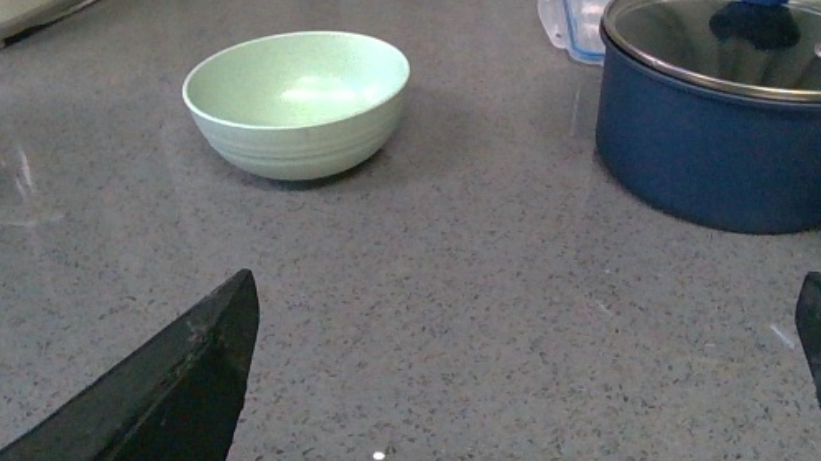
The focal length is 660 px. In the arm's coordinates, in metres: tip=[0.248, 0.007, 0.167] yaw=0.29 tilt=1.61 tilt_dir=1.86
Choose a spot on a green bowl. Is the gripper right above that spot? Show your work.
Green bowl: at (296, 104)
Where the gripper would land: below the picture
Gap right in the picture ≈ -0.126 m
Gap up in the picture ≈ 0.330 m
Picture right, in the arm's axes = (cos(yaw), sin(yaw)) = (cos(0.29), sin(0.29)) = (0.958, 0.286)
Picture up, in the arm's axes = (-sin(yaw), cos(yaw)) = (-0.286, 0.958)
Move = gap right * picture right + gap up * picture up = -0.126 * (0.958, 0.286) + 0.330 * (-0.286, 0.958) = (-0.215, 0.280) m
New position = tip + move = (0.248, 0.007) + (-0.215, 0.280) = (0.033, 0.287) m
Distance to move = sqrt((-0.215)^2 + 0.280^2) = 0.353 m
Lined up (within 0.02 m)? 0.353 >= 0.02, so no
